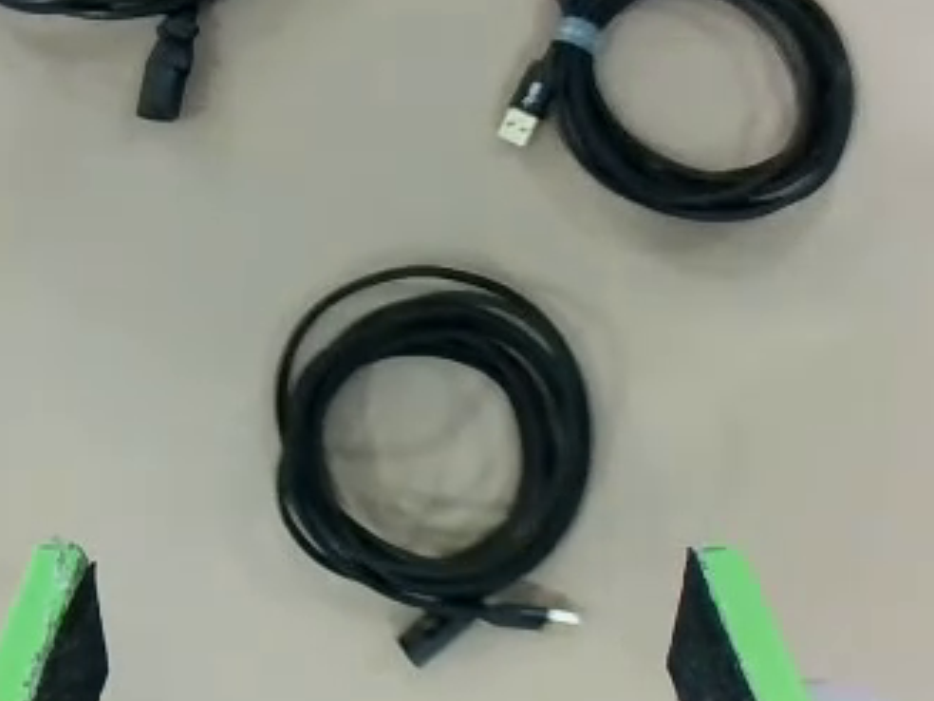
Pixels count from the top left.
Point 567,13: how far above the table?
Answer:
Its height is 0.017 m.
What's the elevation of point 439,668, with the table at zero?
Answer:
Its height is 0.000 m.
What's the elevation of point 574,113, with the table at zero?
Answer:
Its height is 0.017 m.
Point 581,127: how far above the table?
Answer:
Its height is 0.016 m.
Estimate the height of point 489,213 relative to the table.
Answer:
It's 0.000 m up.
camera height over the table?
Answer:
It's 0.416 m up.
